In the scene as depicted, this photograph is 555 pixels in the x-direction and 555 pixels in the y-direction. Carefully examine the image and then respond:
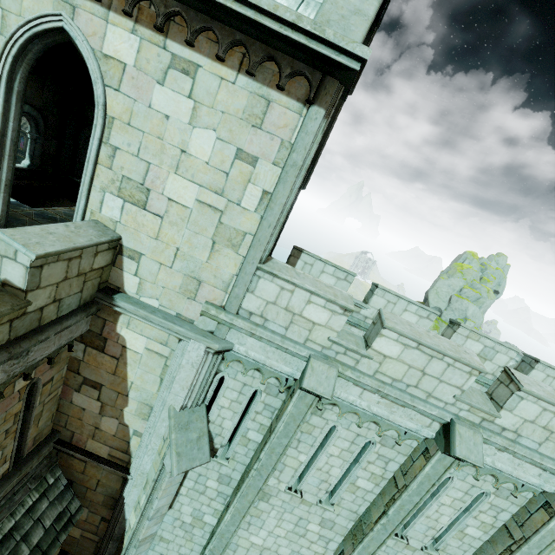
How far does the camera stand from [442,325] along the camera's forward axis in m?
41.3

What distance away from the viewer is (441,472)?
246 inches

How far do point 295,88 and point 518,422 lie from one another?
27.1 ft

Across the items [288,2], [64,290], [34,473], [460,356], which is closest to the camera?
[288,2]

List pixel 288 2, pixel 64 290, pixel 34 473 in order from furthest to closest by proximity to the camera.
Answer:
pixel 34 473 > pixel 64 290 > pixel 288 2

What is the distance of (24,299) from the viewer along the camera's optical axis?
13.6 feet

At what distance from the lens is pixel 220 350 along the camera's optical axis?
241 inches

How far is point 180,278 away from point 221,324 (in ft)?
4.32

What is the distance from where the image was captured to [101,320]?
638 centimetres

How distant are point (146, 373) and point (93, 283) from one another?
2.51 metres

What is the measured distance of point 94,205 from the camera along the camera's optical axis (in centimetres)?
565

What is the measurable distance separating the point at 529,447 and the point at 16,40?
13120 millimetres

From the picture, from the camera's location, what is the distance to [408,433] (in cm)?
665

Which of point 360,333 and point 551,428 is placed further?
point 360,333

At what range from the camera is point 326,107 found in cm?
473

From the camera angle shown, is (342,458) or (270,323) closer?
(270,323)

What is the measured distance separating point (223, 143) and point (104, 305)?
174 inches

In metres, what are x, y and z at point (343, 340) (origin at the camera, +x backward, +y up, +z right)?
(-6.04, -1.37, 1.44)

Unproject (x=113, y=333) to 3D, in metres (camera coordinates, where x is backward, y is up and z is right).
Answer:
(-6.45, -1.30, -3.82)

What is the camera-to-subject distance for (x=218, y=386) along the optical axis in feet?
35.0

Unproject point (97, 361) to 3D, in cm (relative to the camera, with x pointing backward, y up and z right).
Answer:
(-671, -202, -435)

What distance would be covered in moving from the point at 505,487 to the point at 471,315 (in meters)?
40.7

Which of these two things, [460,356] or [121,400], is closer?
[460,356]
